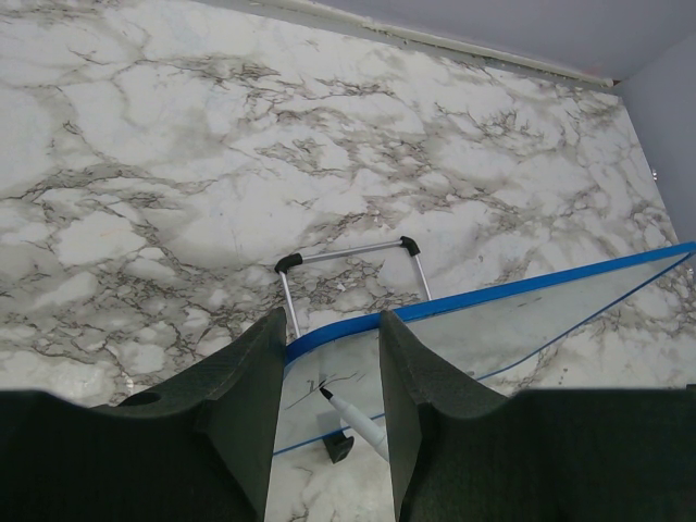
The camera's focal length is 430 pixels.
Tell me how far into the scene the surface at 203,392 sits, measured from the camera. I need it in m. The camera is 0.080 meters from the surface at 203,392.
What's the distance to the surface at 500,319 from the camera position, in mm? The depth is 219 millimeters.
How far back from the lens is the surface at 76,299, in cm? Its depth is about 30.1 centimeters.
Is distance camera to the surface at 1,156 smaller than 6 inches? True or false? False.
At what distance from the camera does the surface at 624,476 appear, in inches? Depth: 1.2 inches.
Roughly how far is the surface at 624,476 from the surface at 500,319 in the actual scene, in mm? My estimate is 198 millimeters.
